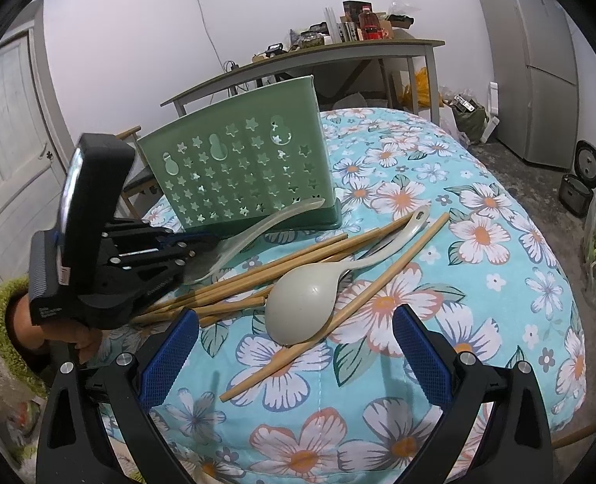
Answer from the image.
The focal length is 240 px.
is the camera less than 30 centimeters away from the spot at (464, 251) yes
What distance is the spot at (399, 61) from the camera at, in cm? 132.4
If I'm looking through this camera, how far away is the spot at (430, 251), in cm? 17.2
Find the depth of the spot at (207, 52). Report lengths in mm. 1626
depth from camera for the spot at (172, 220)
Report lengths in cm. 32.9
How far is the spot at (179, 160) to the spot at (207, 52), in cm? 235.6
